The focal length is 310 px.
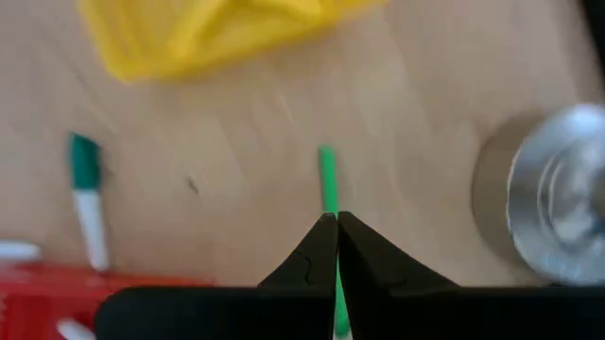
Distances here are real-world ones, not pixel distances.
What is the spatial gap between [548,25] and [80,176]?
0.346 m

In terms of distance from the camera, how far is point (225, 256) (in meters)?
0.206

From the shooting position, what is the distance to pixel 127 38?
0.166 m

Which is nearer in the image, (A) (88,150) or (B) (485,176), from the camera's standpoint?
(A) (88,150)

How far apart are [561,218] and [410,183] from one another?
95 mm

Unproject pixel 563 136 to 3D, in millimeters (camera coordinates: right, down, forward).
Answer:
(175, -23, 203)

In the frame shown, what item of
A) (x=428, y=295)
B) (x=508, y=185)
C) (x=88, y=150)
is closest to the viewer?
(x=428, y=295)

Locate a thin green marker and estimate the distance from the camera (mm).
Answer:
(328, 179), 212 mm

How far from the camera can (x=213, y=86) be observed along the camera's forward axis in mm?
205

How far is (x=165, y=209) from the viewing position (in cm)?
20.2

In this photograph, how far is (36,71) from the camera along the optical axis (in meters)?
0.193

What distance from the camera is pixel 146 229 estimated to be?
20.1cm

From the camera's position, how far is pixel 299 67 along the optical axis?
0.212 metres

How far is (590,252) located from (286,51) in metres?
0.236

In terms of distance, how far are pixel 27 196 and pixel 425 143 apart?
26.9cm

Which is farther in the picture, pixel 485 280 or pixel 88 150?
pixel 485 280

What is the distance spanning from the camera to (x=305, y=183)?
0.212 metres

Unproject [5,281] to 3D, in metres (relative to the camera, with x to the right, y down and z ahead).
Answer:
(-0.168, 0.062, 0.170)
